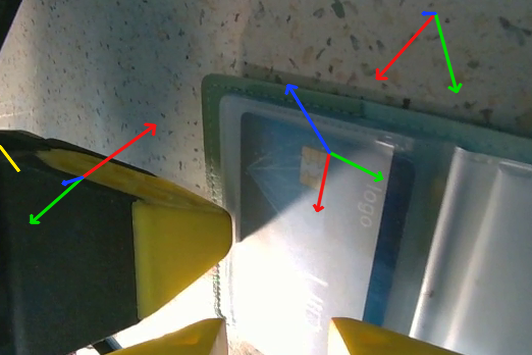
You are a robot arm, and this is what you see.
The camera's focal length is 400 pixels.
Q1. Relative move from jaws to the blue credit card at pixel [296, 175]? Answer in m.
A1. right: 0.006; up: 0.025; forward: 0.038

